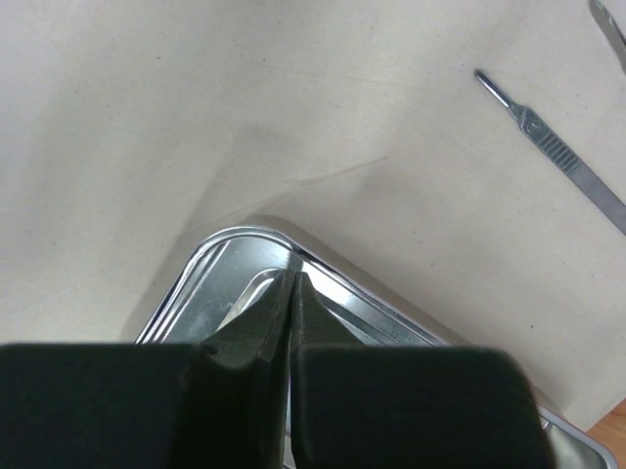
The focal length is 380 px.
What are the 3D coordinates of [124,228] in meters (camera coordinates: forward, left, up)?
(0.203, 0.100, 0.002)

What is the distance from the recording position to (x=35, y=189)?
19.9 centimetres

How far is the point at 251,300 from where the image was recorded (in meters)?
0.212

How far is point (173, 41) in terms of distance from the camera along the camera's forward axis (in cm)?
17.4

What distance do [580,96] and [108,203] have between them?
9.36 inches

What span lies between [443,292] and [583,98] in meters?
0.114

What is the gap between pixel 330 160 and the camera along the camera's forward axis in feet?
0.616

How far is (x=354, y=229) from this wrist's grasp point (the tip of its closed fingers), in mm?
61

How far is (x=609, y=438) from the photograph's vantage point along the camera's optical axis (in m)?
0.235

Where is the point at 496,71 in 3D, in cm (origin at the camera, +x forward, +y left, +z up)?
(17.2, -8.5, 7.3)

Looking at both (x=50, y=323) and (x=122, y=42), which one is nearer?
(x=122, y=42)

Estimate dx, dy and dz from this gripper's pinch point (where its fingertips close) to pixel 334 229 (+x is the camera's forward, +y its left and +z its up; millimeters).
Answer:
(49, -19, 21)

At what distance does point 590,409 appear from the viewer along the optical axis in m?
0.226

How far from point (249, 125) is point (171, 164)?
45 millimetres

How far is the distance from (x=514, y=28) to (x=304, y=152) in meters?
0.108

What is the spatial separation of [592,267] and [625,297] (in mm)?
27

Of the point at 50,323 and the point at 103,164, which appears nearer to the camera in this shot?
the point at 103,164

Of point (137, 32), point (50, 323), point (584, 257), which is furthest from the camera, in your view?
point (50, 323)

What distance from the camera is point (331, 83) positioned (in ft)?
0.581

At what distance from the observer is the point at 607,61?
6.65 inches

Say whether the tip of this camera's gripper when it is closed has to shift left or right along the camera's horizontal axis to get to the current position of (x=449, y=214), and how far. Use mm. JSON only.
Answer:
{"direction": "right", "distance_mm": 77}

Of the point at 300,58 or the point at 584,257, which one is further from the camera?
the point at 584,257

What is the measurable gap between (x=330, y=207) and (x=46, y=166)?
0.486 ft

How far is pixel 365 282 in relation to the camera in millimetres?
206

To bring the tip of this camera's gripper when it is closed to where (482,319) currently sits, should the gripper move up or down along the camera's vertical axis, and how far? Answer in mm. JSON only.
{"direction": "down", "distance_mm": 29}

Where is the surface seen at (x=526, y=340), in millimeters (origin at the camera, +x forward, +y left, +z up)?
(213, -122, -61)

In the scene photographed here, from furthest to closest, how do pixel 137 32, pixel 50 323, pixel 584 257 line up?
pixel 50 323, pixel 584 257, pixel 137 32
